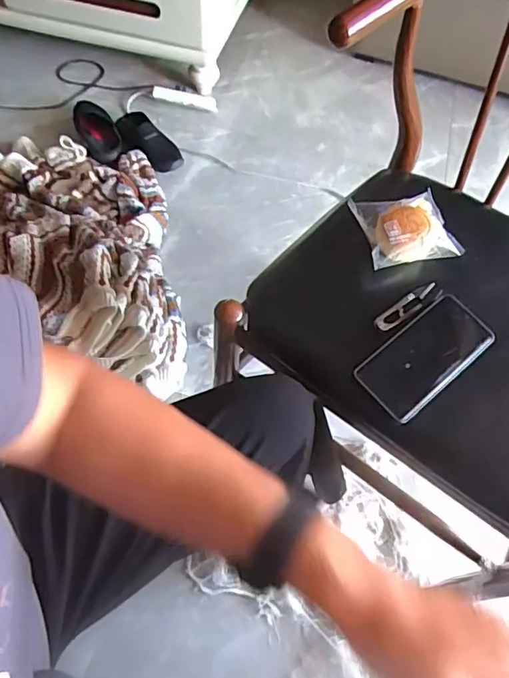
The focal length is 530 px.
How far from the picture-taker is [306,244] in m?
0.674

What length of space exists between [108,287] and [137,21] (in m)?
0.711

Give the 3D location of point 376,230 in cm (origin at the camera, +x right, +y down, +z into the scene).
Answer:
(14.4, -12.8, 63.0)

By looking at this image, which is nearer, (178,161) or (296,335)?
(296,335)

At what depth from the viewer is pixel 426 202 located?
65.5 centimetres

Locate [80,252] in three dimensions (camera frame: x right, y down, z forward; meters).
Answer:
(-0.305, -0.152, 0.936)

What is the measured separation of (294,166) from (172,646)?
1050mm

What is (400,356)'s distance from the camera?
574mm

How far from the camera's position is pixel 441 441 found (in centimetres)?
54.7

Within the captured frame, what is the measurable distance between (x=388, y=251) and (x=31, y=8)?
1.128 meters

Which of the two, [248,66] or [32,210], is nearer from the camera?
[32,210]

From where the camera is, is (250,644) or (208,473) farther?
(250,644)

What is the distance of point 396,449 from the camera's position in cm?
57.4

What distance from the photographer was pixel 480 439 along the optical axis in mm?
544

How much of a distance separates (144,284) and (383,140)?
2.495ft

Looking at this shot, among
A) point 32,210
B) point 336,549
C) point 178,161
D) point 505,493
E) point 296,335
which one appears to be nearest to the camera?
point 336,549

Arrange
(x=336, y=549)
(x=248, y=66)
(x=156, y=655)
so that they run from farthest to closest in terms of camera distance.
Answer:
(x=248, y=66), (x=156, y=655), (x=336, y=549)

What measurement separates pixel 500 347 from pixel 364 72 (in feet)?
3.957

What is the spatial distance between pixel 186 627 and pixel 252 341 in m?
0.473

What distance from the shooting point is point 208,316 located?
3.549 ft

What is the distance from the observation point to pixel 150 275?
976 millimetres

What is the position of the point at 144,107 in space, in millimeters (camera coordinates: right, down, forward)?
(-267, -561, 1290)

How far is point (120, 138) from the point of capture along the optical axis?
47.83 inches
